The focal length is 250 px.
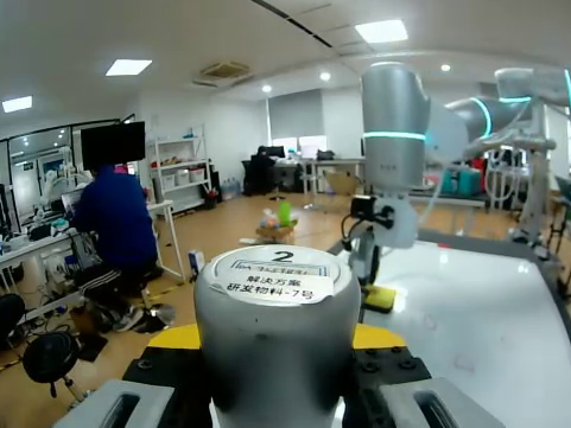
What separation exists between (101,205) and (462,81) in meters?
5.741

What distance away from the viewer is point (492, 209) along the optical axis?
3409 mm

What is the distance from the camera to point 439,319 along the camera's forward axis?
359mm

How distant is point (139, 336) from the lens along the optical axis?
1.354 metres

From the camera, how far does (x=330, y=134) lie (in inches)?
211.33

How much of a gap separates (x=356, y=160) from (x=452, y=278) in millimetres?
4495

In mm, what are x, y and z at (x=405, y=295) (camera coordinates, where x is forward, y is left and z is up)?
(451, -244, -165)

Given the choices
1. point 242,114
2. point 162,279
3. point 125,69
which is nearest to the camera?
point 162,279

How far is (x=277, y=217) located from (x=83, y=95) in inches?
163.53

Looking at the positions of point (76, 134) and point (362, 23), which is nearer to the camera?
point (362, 23)

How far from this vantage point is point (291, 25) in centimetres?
241.4

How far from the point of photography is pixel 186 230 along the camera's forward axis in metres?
3.626

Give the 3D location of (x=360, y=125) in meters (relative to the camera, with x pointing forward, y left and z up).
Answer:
(4.972, -1.598, 1.903)

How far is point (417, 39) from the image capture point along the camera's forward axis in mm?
2517

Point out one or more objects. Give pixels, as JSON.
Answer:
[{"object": "grey probe", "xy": [267, 304]}]

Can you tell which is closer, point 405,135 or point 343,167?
point 405,135

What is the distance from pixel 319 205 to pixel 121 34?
413.4 centimetres

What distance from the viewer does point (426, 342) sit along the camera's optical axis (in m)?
0.315
